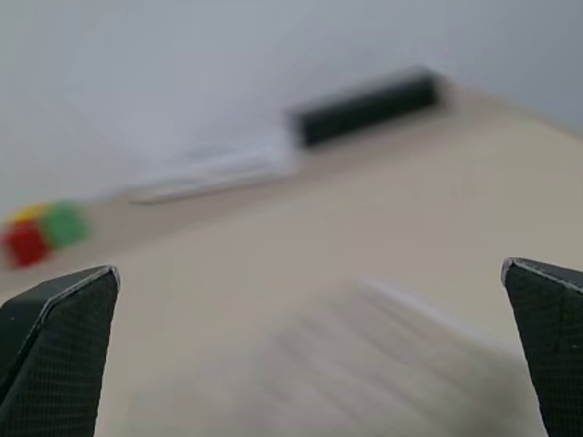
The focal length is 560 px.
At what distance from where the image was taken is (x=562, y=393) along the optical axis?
84 mm

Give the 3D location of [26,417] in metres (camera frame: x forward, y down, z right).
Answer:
(0.062, 0.023, -0.031)

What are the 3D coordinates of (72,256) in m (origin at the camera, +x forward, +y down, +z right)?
(0.603, 0.042, -0.241)

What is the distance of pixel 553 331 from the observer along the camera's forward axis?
0.285 ft

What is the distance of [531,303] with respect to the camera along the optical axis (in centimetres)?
9.5

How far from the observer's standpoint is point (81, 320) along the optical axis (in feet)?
0.264

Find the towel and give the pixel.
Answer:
(377, 379)

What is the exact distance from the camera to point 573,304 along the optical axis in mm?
81

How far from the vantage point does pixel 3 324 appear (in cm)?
6.9

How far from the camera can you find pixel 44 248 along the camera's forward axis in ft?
1.964

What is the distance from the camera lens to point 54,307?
7.2 centimetres
